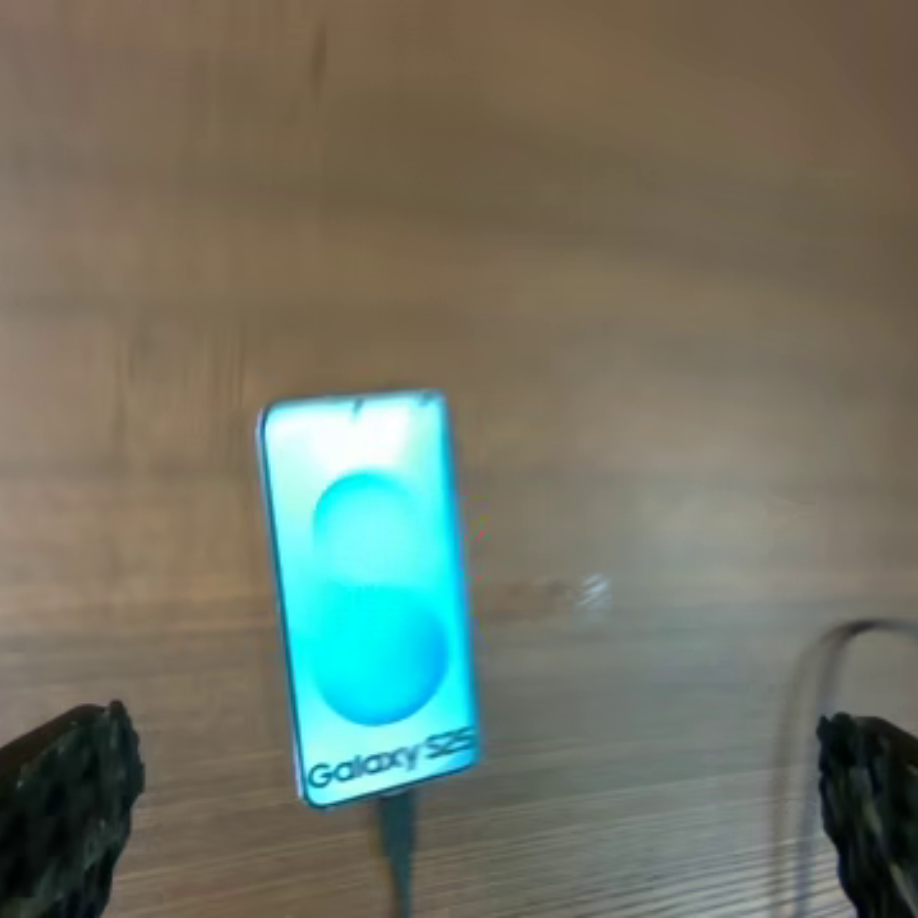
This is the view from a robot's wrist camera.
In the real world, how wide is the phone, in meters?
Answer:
0.069
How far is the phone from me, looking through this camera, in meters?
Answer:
0.299
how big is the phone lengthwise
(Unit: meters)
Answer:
0.144
